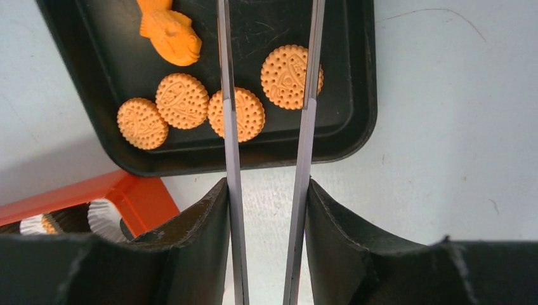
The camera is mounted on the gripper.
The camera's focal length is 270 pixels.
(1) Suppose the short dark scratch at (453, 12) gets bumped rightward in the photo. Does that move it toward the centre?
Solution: no
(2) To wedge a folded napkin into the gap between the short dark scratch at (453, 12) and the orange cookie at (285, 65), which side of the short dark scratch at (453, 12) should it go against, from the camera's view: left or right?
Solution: left
